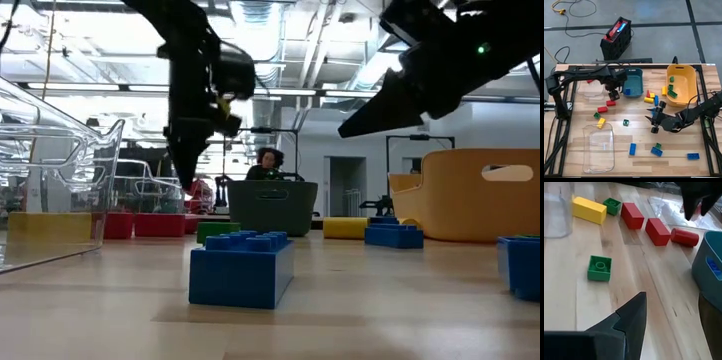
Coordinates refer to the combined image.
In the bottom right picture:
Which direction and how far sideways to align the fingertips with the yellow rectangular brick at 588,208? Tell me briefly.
It comes to 14.4 centimeters left.

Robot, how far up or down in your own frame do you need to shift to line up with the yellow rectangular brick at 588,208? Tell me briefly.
You need 6.3 centimeters up.

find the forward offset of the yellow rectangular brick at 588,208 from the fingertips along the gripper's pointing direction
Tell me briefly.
Close to 24.2 centimeters.

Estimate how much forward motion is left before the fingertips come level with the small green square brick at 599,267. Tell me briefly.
13.9 centimeters more.

